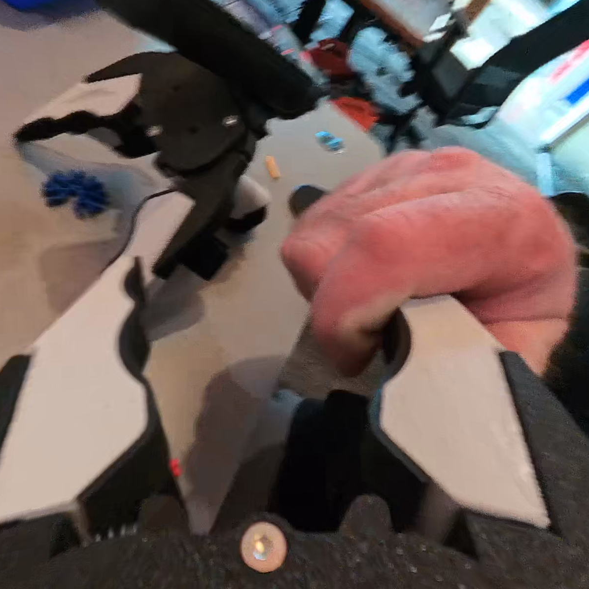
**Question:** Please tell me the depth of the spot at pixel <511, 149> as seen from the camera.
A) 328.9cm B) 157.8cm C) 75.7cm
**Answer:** A

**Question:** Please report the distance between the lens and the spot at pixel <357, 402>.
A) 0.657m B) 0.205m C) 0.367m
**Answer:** C

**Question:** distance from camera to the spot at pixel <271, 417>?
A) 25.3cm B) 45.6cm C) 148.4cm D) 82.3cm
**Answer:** B

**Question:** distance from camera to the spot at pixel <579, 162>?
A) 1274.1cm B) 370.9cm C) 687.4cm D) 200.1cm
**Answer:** B

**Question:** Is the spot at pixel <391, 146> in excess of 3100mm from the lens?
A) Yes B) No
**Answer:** B

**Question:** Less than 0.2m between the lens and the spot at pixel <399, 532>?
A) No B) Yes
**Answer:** B

